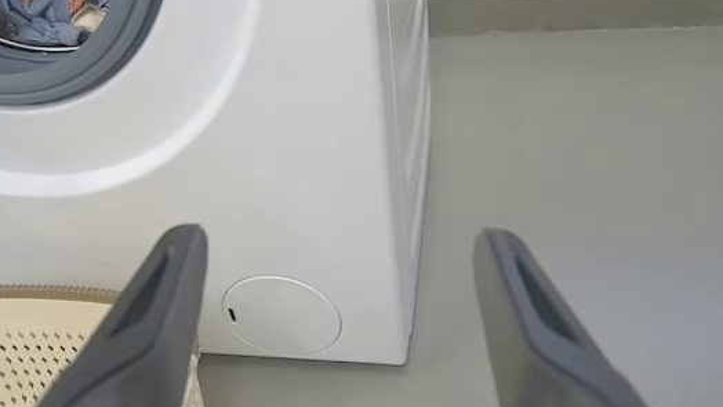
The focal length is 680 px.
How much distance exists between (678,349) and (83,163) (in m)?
0.528

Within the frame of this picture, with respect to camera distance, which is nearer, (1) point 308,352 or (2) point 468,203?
(1) point 308,352

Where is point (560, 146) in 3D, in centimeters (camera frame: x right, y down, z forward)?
(25.8, -7.4, 88.6)

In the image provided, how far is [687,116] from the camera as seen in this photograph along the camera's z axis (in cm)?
91.7

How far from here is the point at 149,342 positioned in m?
0.081

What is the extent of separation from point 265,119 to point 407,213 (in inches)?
6.46

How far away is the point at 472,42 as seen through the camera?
1164mm

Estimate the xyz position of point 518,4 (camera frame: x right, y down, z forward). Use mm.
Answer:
(266, -335, 1128)

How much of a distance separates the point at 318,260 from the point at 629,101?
2.035 ft

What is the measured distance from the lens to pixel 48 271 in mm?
588

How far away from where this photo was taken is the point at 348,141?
463 millimetres

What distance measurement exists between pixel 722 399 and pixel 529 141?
1.353 ft

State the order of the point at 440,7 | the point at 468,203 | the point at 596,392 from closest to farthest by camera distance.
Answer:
1. the point at 596,392
2. the point at 468,203
3. the point at 440,7

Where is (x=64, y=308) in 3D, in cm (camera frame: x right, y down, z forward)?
(-24.9, 8.8, 56.5)

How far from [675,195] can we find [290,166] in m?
0.505

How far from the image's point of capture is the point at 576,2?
112.3 cm

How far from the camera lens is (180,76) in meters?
0.469

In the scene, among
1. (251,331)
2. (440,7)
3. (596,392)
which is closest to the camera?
(596,392)

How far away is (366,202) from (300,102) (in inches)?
3.60

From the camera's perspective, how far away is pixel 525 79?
1.046 m

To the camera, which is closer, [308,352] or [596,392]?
[596,392]

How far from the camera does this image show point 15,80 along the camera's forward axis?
49.0 cm
